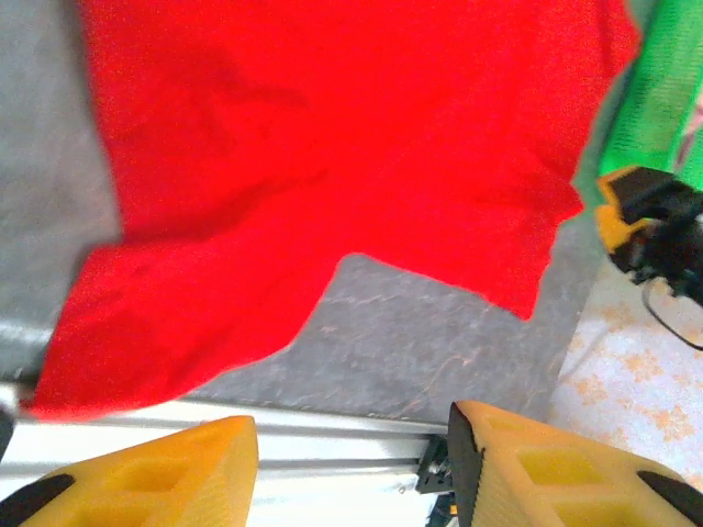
distance from the red t-shirt at column 330, row 143 to the surface at column 662, row 74?
About 57.4 centimeters apart.
Who's farther from the camera here, the red t-shirt at column 330, row 143 or the surface at column 457, row 236?
Probably the surface at column 457, row 236.
Which is closer to the camera if you compare the surface at column 511, row 381 and the surface at column 561, row 381?
the surface at column 511, row 381
